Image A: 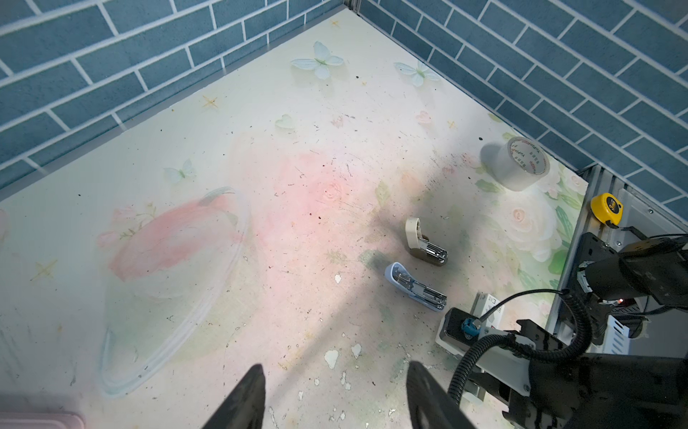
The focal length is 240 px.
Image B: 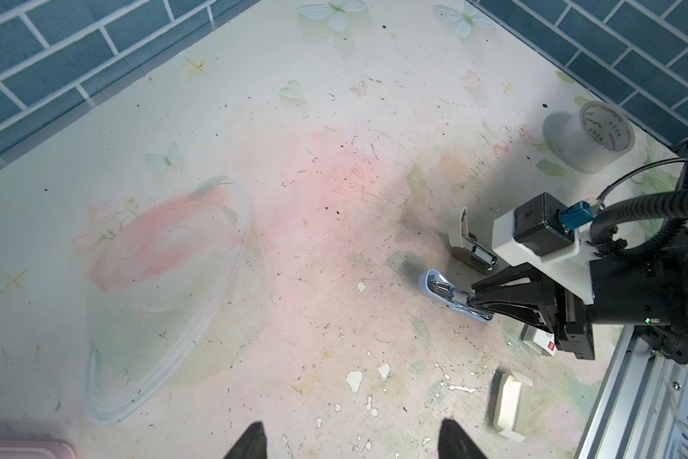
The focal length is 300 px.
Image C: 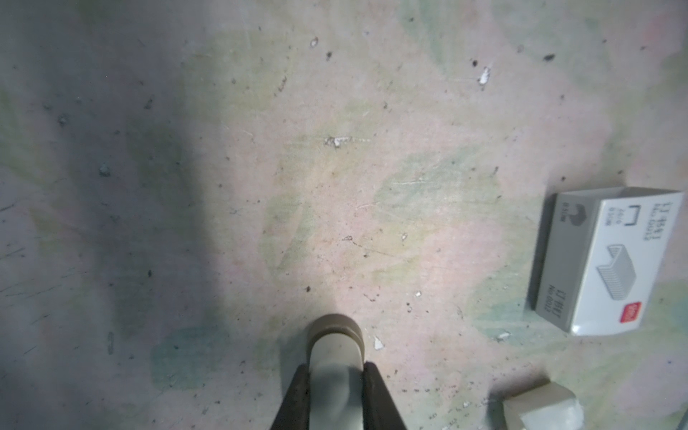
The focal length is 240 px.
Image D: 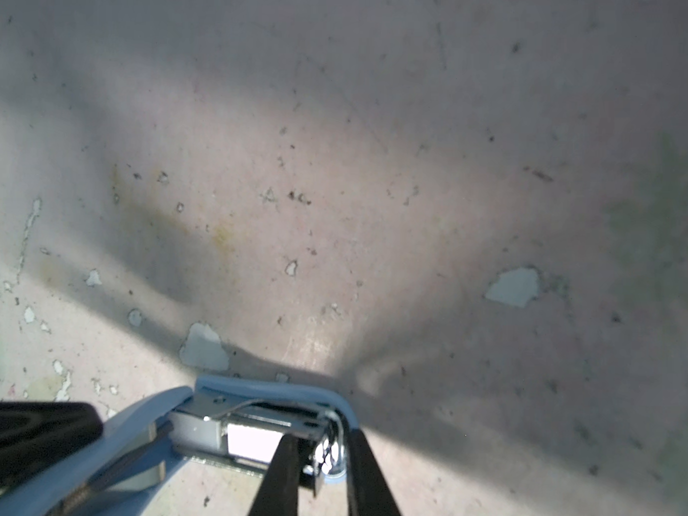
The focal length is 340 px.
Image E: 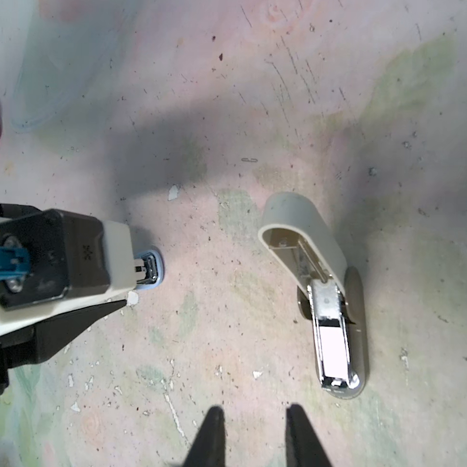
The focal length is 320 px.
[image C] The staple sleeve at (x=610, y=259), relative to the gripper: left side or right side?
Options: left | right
right
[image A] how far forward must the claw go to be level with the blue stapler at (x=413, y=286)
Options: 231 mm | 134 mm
231 mm
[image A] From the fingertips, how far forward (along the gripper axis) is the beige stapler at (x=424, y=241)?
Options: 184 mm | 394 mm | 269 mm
269 mm
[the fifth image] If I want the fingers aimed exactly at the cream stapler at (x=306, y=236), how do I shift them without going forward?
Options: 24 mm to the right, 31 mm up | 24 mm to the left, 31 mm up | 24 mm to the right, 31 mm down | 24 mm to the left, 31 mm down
24 mm to the right, 31 mm up
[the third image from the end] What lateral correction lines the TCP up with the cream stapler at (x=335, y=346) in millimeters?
1 mm to the right
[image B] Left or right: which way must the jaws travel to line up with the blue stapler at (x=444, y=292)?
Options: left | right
right
